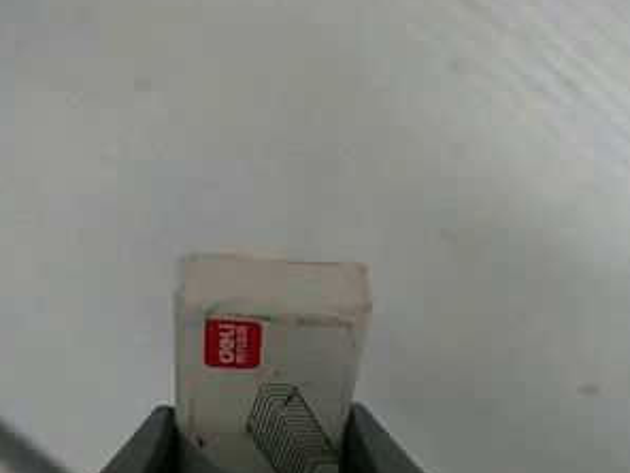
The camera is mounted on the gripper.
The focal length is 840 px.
Q1. Pixel (556, 9) and the small white staple box seen at (273, 393): which one is nearer to the camera? Return JSON.
A1. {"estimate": "small white staple box seen at (273, 393)"}

Q2. Looking at this photo, what's the depth of pixel (37, 218) (centimetres)? Roughly is fine. Return JSON.
A2. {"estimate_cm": 22}

Q3. Please report the distance between the lens and pixel (550, 109). (in centimetres) Roughly is fine. Return JSON.
A3. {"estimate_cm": 21}

Q4. I need the actual distance from pixel (405, 288) to the small white staple box seen at (273, 393), not the on-screen one. (in centimetres) Roughly is fine. Return JSON.
A4. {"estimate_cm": 9}

